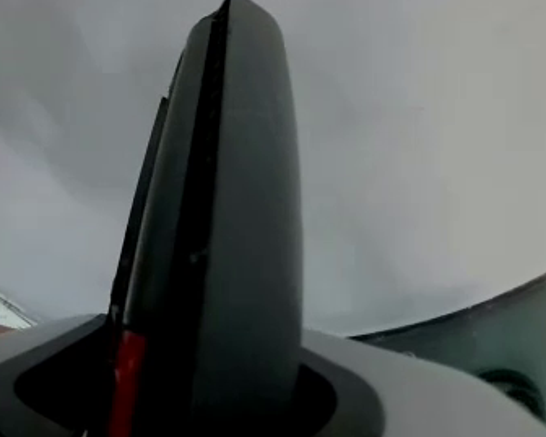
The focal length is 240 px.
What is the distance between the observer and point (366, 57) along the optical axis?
276 mm

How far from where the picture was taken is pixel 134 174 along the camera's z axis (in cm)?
39.5

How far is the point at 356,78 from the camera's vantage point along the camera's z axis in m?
0.295

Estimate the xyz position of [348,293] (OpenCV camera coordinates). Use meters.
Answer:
(0.214, 0.204, 0.707)

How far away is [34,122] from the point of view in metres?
0.288

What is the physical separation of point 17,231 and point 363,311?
1.238 metres

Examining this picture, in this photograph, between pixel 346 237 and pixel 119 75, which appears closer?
pixel 119 75

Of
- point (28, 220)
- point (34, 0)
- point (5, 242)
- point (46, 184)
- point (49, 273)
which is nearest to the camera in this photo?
point (34, 0)

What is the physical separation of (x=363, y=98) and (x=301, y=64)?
0.094m

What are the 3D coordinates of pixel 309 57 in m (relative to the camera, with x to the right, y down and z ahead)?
(0.055, -0.189, 0.274)

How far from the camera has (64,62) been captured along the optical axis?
0.228 meters

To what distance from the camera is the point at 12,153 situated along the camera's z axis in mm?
329

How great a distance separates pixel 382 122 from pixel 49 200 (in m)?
0.721

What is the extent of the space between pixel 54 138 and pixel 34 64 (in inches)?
5.93

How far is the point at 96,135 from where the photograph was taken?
1.073 feet

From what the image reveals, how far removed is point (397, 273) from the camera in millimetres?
634

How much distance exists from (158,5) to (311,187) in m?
0.347

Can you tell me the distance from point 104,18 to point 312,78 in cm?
27.8

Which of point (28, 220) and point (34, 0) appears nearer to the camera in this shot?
point (34, 0)

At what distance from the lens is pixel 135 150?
356 millimetres

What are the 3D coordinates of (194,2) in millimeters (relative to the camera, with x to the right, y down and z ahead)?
(-69, -246, 212)

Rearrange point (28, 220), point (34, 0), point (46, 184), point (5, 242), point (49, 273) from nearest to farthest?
point (34, 0)
point (46, 184)
point (28, 220)
point (5, 242)
point (49, 273)

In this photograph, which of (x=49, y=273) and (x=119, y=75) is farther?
(x=49, y=273)
